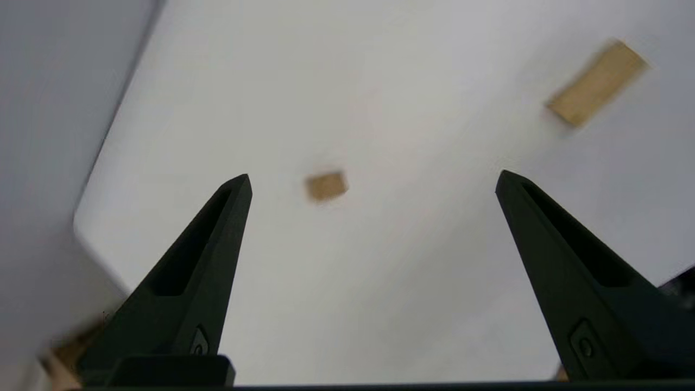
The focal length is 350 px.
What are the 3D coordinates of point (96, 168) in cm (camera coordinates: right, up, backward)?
(-38.5, 4.7, -52.3)

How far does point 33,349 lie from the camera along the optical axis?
2.965ft

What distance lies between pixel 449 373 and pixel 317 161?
283 millimetres

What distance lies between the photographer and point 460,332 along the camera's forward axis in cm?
37.9

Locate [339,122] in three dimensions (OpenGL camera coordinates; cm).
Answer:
(-1.3, 8.1, -36.9)

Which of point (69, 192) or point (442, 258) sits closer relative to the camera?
point (442, 258)

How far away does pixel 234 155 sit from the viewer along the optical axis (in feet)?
1.399

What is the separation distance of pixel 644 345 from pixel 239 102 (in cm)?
41.3

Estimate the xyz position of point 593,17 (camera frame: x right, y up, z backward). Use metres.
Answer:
(0.190, 0.144, -0.274)

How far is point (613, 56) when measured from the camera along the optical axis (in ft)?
0.826

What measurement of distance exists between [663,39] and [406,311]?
33.0 centimetres

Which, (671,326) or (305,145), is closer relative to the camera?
(671,326)

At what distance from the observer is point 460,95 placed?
322mm

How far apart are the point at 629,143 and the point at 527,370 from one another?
0.792ft

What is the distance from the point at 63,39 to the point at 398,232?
394 mm

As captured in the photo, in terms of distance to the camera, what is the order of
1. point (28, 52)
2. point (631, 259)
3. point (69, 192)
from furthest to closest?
point (69, 192)
point (28, 52)
point (631, 259)

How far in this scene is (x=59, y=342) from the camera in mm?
964

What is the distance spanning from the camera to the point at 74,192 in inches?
20.69

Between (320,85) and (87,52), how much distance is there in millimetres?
259

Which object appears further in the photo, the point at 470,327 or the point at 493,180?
the point at 470,327

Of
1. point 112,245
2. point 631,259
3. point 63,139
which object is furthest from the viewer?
point 112,245

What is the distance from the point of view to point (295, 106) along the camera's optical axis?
1.255 ft

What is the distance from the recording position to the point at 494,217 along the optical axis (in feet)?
1.105
